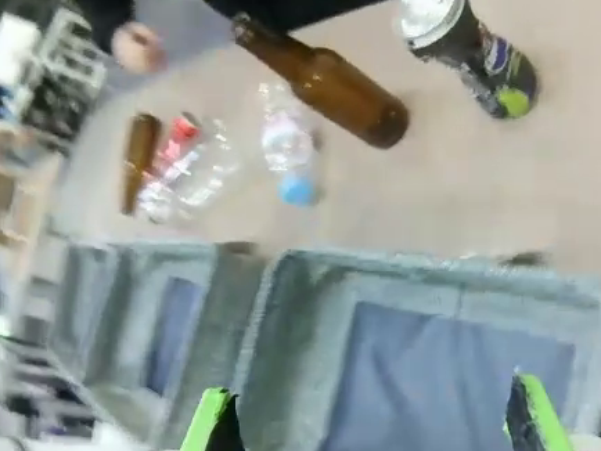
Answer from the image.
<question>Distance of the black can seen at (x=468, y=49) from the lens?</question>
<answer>Roughly 32.5 centimeters.</answer>
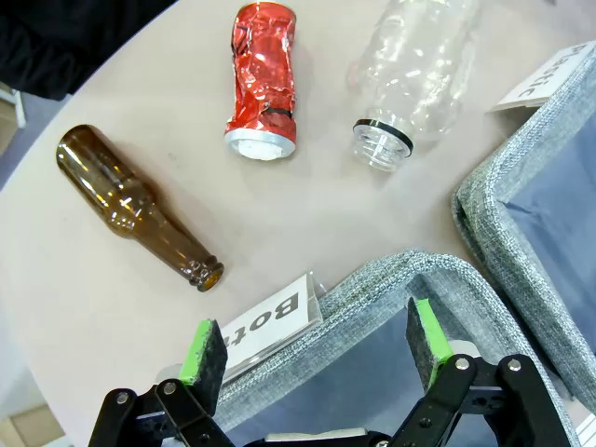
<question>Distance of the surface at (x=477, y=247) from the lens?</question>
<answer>Roughly 22.1 centimeters.</answer>
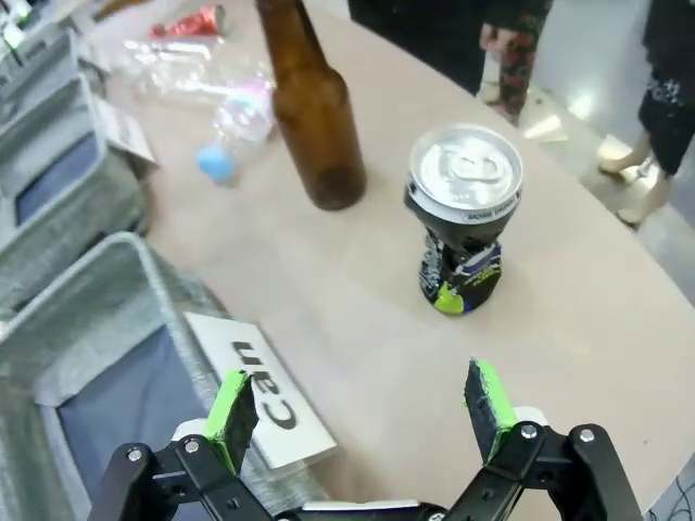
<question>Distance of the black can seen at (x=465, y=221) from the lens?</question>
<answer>Roughly 16.9 centimeters.</answer>
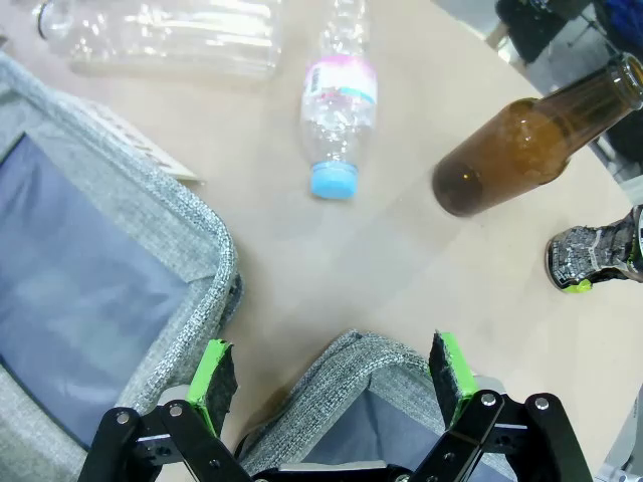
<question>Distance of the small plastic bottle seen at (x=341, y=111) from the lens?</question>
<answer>Roughly 23.8 centimeters.</answer>
